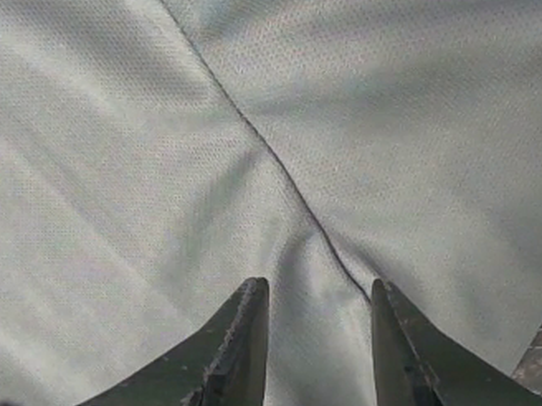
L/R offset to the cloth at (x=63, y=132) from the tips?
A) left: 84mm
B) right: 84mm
A

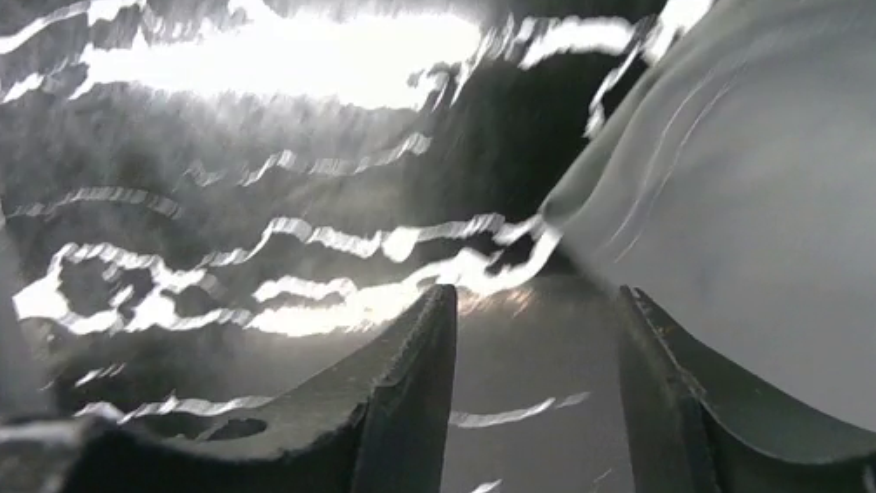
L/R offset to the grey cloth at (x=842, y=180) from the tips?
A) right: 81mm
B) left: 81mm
A

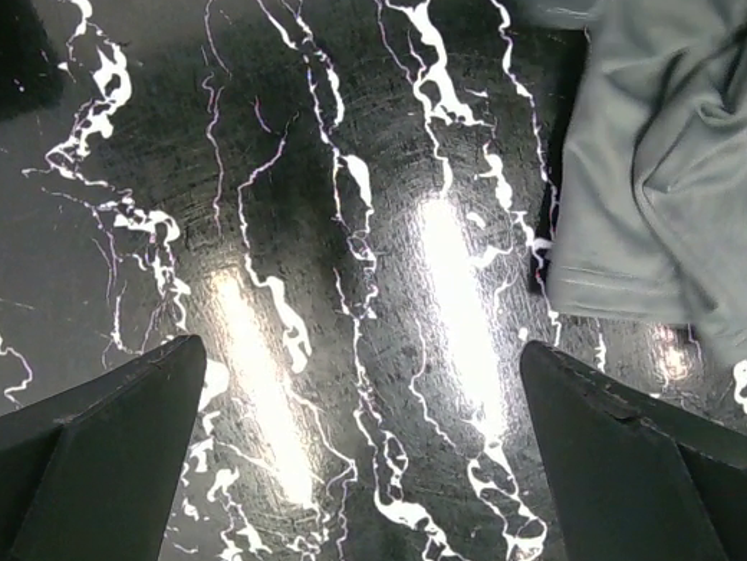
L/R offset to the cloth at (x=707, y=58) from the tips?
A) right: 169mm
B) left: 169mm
A

